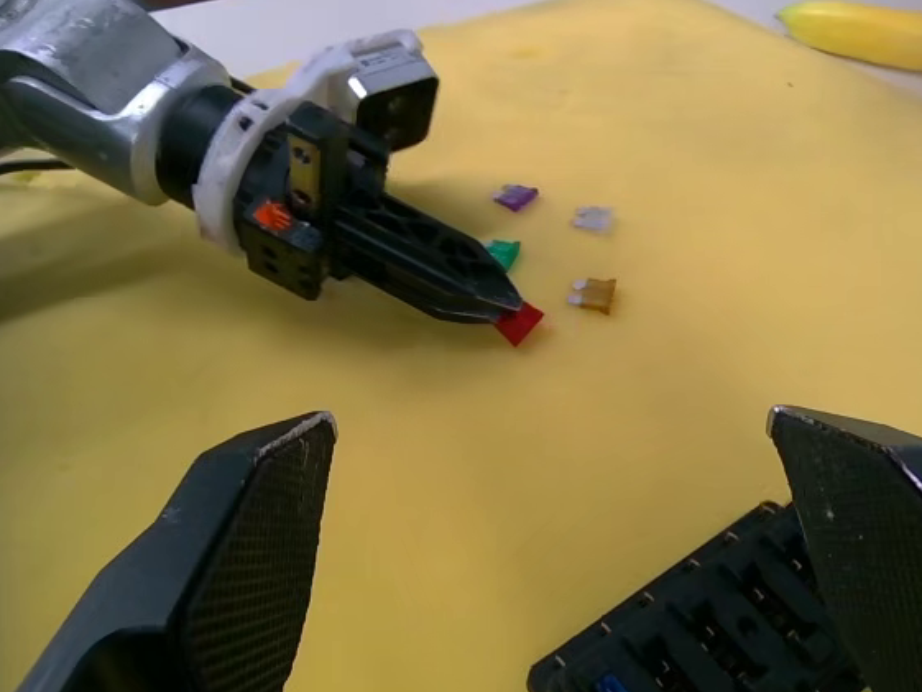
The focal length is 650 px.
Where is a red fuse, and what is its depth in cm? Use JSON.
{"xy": [516, 324], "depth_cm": 25.0}
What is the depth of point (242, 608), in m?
0.067
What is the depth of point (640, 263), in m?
0.285
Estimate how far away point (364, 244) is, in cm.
23.2
